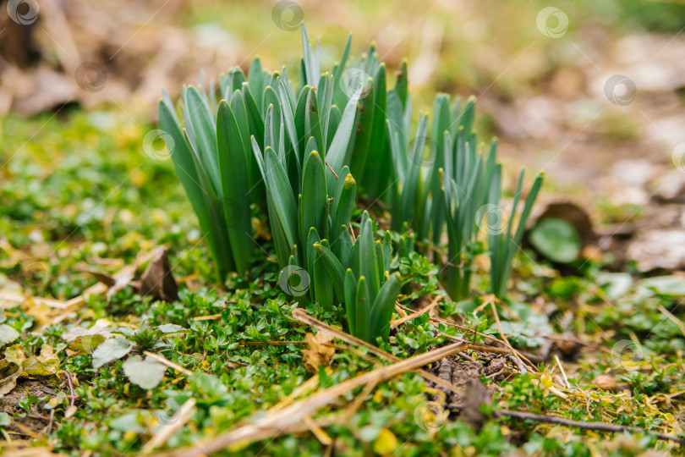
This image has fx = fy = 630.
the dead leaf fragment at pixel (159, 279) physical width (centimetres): 1.7
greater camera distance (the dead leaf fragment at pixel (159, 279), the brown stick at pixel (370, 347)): dead leaf fragment
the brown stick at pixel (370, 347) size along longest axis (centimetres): 7.8
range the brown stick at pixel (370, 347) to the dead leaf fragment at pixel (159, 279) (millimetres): 135
